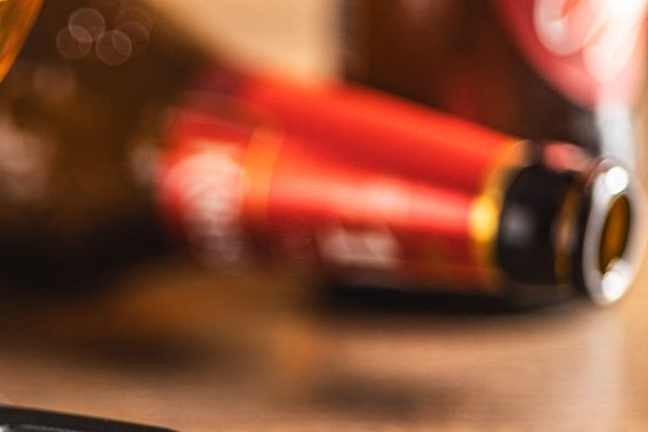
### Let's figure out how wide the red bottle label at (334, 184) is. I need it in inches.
1.6 in

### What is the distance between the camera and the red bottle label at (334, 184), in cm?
47.1 cm

